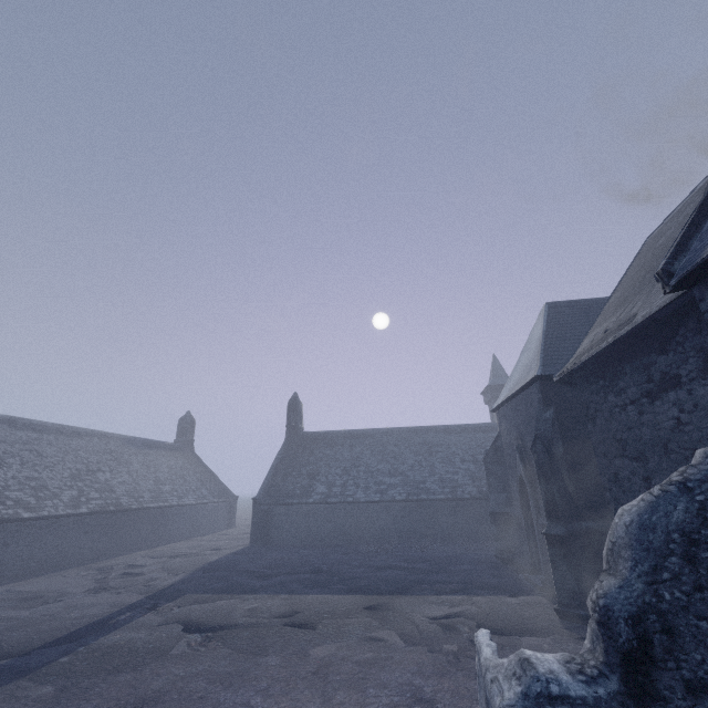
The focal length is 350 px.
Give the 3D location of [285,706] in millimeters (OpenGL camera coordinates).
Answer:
(-1307, -6769, -6801)

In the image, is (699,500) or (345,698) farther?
(345,698)

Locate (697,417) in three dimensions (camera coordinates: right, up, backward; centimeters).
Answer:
(668, -124, -688)

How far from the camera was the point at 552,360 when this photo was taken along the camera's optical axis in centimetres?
1419

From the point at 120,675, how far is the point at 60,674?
4.93ft

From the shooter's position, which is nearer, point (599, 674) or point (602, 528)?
point (599, 674)

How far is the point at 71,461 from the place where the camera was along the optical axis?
24922mm

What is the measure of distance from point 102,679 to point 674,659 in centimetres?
1083

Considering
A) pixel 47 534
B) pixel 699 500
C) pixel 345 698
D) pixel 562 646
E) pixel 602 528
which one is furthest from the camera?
pixel 47 534

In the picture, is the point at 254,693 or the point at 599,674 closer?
the point at 599,674

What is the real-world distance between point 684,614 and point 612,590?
2.00 feet

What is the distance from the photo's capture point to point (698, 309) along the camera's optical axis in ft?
21.9

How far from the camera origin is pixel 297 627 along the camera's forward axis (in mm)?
10602

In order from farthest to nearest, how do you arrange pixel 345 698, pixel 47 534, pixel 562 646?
pixel 47 534 > pixel 562 646 > pixel 345 698

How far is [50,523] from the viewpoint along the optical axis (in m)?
19.8

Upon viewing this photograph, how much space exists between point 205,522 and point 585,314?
36.0 metres

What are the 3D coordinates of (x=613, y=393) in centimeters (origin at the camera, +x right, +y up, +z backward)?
(698, -106, -953)

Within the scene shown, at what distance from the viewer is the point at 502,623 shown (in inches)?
411

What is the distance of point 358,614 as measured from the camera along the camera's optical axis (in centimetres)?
1153

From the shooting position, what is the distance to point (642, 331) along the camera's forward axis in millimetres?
8234

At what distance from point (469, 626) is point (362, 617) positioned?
10.7ft

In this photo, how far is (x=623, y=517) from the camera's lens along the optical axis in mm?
4445

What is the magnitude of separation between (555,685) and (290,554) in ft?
70.7
